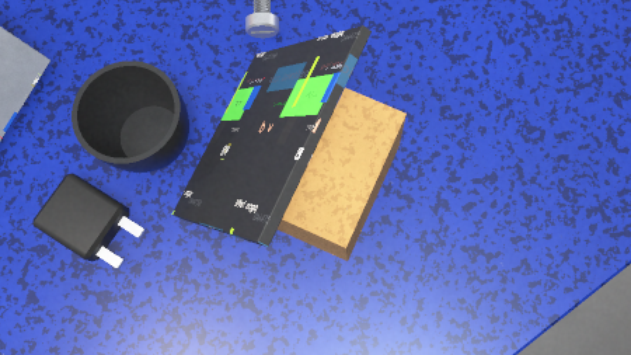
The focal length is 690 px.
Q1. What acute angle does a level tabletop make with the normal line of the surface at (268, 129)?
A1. 35 deg

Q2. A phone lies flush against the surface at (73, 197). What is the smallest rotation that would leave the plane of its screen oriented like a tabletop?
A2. 0 deg

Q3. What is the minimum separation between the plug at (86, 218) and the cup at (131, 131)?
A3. 1.8 centimetres

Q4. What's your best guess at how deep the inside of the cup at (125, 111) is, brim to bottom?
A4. 5.2 centimetres

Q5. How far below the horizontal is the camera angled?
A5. 77 deg

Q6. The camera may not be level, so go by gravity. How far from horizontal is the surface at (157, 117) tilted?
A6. 0 deg

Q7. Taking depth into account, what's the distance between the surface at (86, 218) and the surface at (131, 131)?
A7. 6.5 centimetres

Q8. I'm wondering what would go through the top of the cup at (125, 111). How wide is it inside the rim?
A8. 5.7 centimetres

